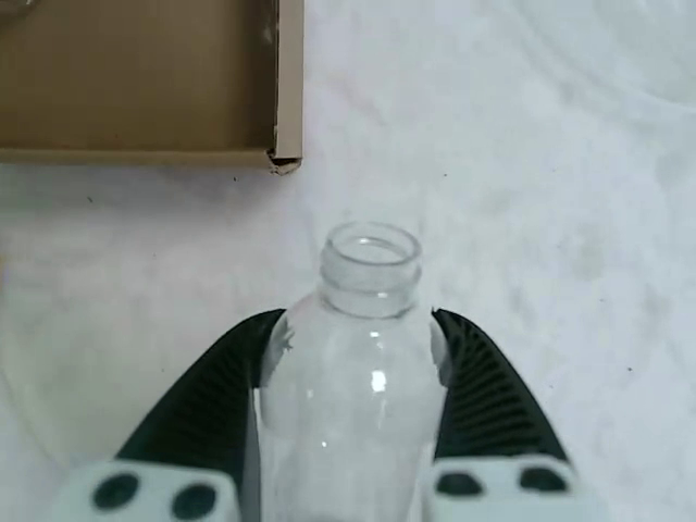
The camera sees the spot at 200,213 at a depth of 20.8 cm.
The distance between the lens and the spot at 609,19 is 18.5 cm.
The depth at the spot at 673,234 is 19.8 cm.
Between the spot at 570,127 and the spot at 609,19, the distance is 4.1 cm.
The direct distance between the spot at 549,162 and the spot at 676,359 works out to 10.0 cm.
The camera is separated from the spot at 570,127 by 19.3 cm.
